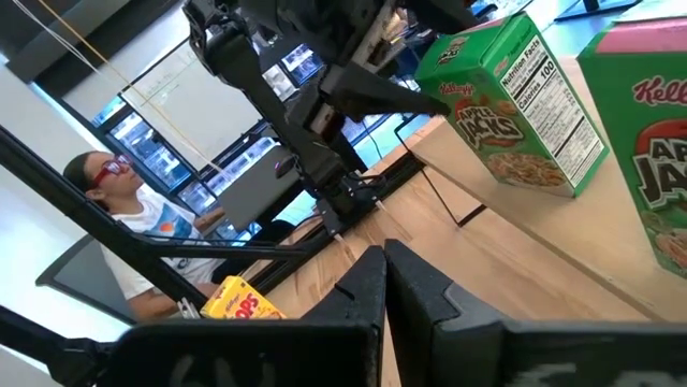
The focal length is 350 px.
1. open gripper how much for the green cereal box seen at x=490, y=71 (millimetres)? Number only.
74
2. Quick question, how long is the green cereal box seen at x=490, y=71 (millimetres)? Number only.
131
3. Calculate the distance from the green cereal box seen at x=490, y=71 to the yellow box seen at x=234, y=302. (in millimetres) Number only.
508
4. From the camera, how far is the green cereal box seen at x=490, y=71 (millimetres)? Number only.
184
